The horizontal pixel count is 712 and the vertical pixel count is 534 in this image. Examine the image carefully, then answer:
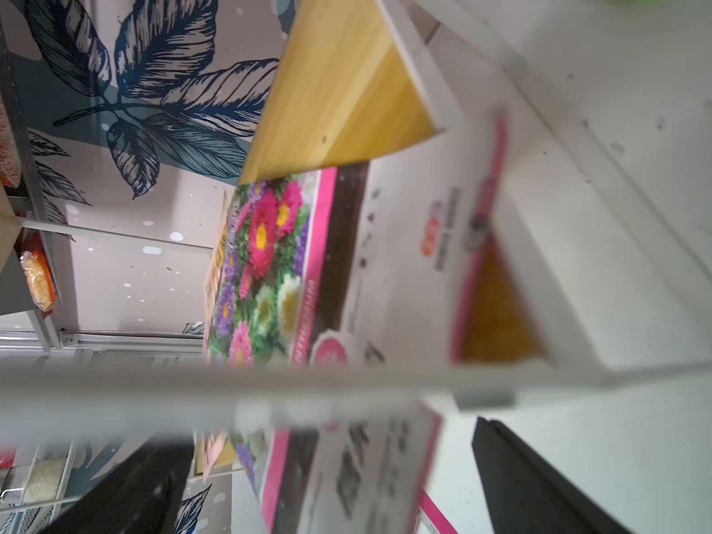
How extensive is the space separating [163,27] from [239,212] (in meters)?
0.300

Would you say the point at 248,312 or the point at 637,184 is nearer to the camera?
the point at 248,312

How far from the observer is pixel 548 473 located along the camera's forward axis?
0.238 feet

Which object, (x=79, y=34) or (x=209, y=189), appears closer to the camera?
(x=79, y=34)

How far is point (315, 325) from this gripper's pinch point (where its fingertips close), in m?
0.033

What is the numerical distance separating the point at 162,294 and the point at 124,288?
0.244ft

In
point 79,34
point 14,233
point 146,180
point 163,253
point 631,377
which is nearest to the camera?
point 631,377

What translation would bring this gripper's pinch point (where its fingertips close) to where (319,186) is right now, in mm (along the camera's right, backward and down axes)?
(-5, -10, -76)

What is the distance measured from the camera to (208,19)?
0.323 m

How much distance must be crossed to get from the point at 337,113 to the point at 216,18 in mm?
342

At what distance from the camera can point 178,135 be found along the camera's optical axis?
40.3cm

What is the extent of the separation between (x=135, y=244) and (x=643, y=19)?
67.3 centimetres

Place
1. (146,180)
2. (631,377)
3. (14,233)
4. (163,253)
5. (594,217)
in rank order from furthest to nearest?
(163,253), (146,180), (14,233), (594,217), (631,377)

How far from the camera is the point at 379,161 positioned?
8.3 cm

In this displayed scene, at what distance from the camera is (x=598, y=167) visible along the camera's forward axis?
0.187 m

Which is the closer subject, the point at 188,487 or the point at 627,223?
the point at 627,223

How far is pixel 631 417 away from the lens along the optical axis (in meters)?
0.160

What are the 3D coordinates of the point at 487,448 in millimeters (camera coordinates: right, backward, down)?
(37, -91, 49)

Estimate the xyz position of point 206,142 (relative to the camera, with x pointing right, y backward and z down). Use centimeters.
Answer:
(-22.3, -42.3, -17.2)

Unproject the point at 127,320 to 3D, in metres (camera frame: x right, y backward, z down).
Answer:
(-0.560, -0.686, 0.122)

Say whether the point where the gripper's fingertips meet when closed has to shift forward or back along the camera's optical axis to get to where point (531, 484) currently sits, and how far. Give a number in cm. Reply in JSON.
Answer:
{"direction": "back", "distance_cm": 2.4}

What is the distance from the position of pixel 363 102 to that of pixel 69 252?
2.174 ft

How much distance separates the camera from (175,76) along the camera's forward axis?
0.351 meters

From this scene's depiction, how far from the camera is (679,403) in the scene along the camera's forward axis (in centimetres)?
14.8

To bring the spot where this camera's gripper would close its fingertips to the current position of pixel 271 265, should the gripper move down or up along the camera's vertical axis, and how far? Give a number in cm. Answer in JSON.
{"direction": "up", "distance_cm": 5.0}

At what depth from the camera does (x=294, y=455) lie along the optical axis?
0.090m

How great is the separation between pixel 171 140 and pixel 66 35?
0.451 feet
